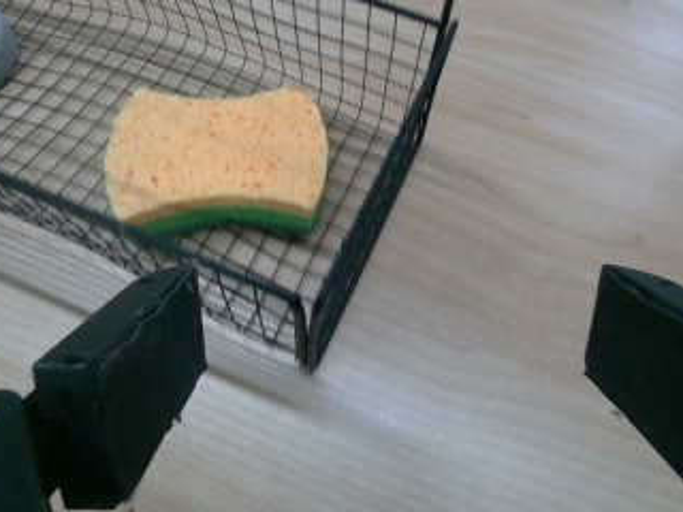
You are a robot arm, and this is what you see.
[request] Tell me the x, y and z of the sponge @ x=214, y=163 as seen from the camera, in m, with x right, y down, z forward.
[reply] (-0.064, -0.043, 0.214)
